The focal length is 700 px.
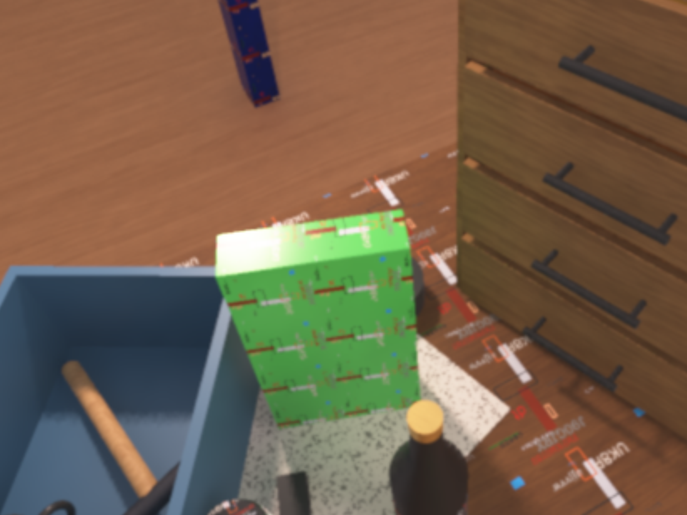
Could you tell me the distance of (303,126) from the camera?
2.719m

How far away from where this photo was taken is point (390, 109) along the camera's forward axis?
272.7 centimetres

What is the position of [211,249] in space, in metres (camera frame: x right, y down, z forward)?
(-0.208, -0.013, 1.137)

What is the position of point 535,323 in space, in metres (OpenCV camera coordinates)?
(0.248, 0.085, 0.888)

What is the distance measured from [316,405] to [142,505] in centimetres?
22.2

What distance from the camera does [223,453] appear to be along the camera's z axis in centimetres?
81.7

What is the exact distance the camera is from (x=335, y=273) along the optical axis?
689mm

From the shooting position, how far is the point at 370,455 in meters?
0.886

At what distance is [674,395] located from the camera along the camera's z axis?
79.4 cm

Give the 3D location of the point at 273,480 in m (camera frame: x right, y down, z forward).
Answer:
(-0.085, 0.273, 0.883)

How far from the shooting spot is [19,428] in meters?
0.932

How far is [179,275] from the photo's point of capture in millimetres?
885

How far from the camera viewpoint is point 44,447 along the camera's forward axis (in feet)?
3.114
